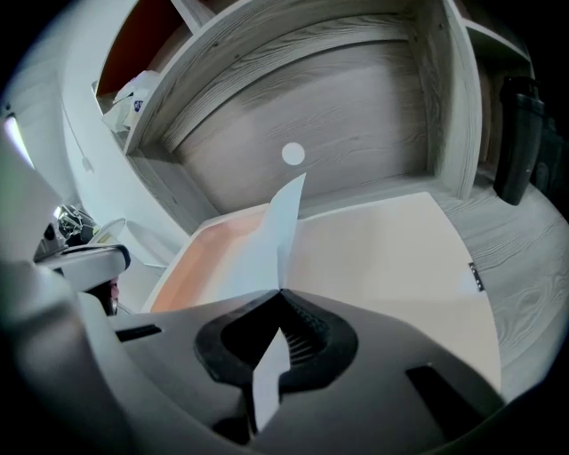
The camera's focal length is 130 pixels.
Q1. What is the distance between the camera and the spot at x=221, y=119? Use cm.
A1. 23.3

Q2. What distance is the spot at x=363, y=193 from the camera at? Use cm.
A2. 25.5

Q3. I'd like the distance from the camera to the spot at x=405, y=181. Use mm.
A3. 221

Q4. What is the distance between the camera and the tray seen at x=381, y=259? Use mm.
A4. 150

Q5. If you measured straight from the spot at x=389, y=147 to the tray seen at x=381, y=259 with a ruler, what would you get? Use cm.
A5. 23.2

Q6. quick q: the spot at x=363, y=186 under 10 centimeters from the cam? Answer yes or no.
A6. no

